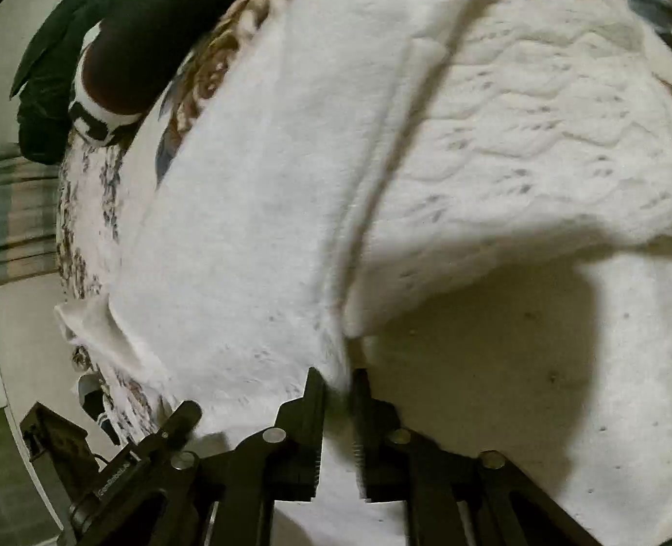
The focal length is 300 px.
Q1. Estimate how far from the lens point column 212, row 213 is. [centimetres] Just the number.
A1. 16.9

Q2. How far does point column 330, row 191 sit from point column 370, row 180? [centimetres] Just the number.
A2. 1.8

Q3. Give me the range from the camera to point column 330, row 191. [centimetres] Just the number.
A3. 12.2

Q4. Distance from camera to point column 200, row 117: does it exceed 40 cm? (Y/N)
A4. N

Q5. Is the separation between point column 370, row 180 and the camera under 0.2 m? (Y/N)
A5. Y

